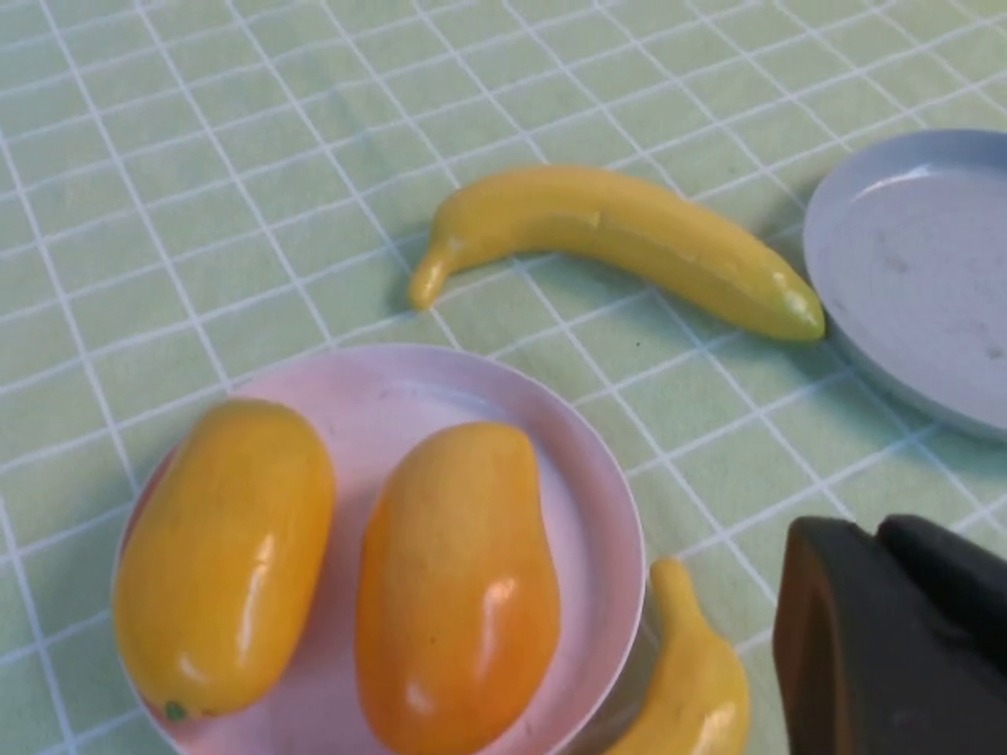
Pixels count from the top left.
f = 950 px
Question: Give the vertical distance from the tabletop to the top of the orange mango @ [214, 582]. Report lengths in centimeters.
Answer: Its top is 6.3 cm up.

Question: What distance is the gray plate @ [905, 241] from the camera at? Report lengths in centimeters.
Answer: Somewhere near 45.8 cm.

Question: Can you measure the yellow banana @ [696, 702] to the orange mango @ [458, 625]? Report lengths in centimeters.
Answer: Roughly 7.9 cm.

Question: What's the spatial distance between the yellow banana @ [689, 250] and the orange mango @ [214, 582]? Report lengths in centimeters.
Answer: Approximately 23.7 cm.

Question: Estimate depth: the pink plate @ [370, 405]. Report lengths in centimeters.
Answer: It's about 39.2 cm away.

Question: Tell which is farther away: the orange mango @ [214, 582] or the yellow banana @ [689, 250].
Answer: The more distant is the yellow banana.

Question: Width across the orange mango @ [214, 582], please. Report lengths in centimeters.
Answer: 5.9 cm wide.

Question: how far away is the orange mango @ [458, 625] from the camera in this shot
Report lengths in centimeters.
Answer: Estimated at 27.3 cm.

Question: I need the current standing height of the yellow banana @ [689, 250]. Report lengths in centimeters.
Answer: Its top is 4.4 cm up.

